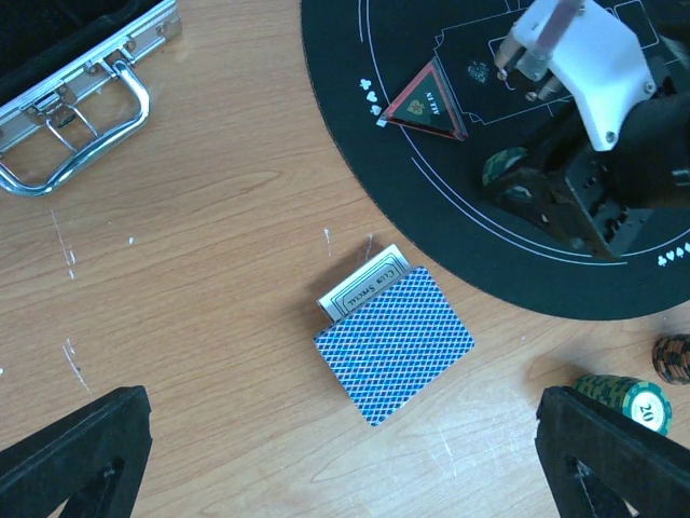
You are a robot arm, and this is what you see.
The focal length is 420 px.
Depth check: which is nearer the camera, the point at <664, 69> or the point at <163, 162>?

the point at <664, 69>

